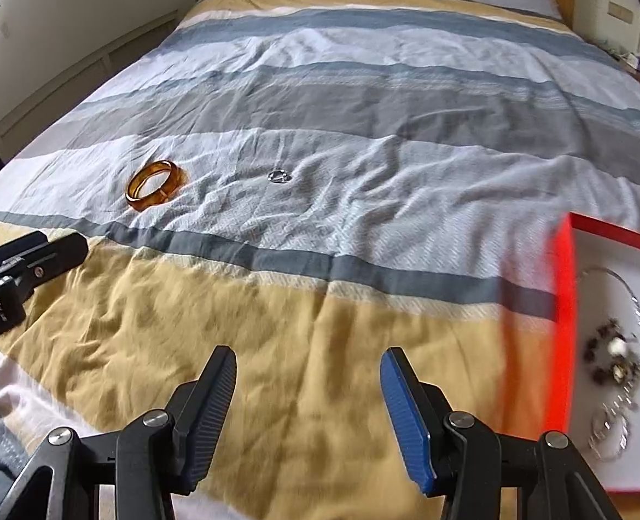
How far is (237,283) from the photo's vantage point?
0.266 metres

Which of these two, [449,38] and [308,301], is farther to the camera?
[449,38]

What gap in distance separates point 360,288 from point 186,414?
7.37 inches

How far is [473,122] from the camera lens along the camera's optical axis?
0.365 meters

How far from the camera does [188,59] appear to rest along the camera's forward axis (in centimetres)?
78.0

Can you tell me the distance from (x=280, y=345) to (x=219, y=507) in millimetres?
121

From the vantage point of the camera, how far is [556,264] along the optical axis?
0.730 ft

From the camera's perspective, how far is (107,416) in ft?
0.645

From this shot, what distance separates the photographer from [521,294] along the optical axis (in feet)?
0.729

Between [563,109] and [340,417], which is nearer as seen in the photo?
[340,417]

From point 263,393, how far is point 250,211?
0.579ft

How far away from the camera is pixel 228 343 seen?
9.25 inches

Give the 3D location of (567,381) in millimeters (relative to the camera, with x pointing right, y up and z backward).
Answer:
(149, -71, -152)

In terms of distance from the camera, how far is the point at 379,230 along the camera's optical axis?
0.283 m

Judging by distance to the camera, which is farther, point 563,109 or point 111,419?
point 563,109

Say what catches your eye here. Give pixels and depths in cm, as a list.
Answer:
- striped quilt (301, 344): 22.9 cm

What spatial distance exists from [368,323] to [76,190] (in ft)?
1.499

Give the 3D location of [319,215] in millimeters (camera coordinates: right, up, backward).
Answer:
(0, 41, -306)
